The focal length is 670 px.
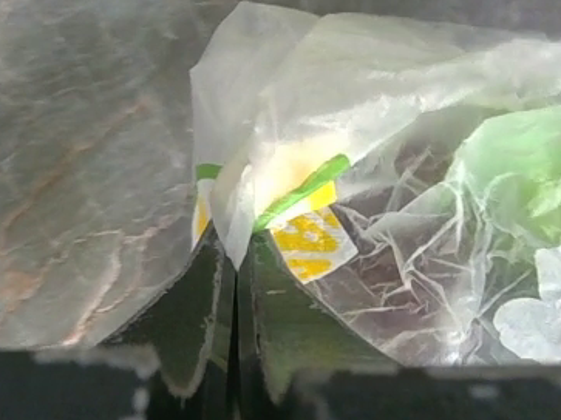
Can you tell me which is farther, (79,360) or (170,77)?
(170,77)

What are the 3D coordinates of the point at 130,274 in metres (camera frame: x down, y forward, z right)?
(0.021, 0.220, -0.049)

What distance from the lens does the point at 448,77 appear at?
0.559 ft

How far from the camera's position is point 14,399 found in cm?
3.2

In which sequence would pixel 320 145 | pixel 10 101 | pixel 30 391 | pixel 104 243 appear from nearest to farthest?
pixel 30 391, pixel 320 145, pixel 10 101, pixel 104 243

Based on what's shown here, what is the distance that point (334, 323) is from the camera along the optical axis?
3.62 inches

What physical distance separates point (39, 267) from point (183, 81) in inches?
2.94

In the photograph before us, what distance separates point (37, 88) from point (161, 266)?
0.07m

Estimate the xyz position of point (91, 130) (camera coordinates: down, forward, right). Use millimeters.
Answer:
(-24, 201, -58)

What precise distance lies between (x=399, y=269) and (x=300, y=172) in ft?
0.12

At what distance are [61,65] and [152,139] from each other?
39 mm

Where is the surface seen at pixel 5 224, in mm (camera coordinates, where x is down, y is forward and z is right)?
(4, 189, -79)

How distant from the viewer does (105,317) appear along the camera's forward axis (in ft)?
0.71

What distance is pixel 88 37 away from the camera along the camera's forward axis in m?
0.19

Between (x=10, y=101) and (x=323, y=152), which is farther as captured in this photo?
(x=10, y=101)

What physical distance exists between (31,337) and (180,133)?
0.258 ft

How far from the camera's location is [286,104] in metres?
0.15

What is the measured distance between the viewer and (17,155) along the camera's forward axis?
0.19m

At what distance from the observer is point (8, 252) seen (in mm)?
192

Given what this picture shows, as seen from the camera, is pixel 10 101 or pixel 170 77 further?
pixel 170 77

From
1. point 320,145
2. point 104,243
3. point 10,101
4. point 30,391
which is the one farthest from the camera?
point 104,243

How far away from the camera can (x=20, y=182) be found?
19.0 cm
